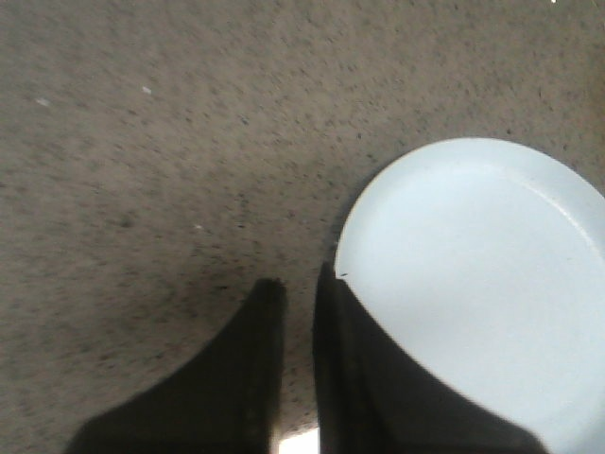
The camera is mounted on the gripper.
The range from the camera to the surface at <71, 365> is 227 mm.
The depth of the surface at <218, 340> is 86 mm.
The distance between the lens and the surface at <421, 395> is 68 mm.
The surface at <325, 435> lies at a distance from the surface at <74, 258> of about 193 mm.
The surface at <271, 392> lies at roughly 81 mm from the camera.
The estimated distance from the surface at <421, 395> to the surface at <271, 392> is 26 mm.
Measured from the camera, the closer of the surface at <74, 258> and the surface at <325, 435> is the surface at <325, 435>.
